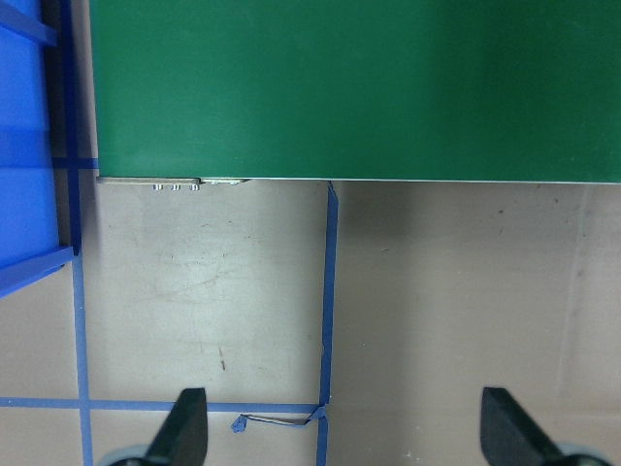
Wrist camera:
Input: I'd like the distance from the camera to the spot at pixel x=384, y=101.
Output: 34 cm
Input: distance camera the spot at pixel x=72, y=332
Output: 44 cm
Input: How far away does the spot at pixel x=143, y=411 sit from the point where this was shot?
Output: 45 cm
Input: How far is the spot at pixel x=343, y=348 from where the picture was taken?
Output: 45 cm
Input: At what distance from the camera does the spot at pixel x=118, y=383 appear?
Output: 45 cm
Input: What depth would a depth sensor at the camera report for the spot at pixel x=530, y=138?
Output: 35 cm
Input: The spot at pixel x=343, y=348 and the spot at pixel x=384, y=101: distance?
Output: 24 cm
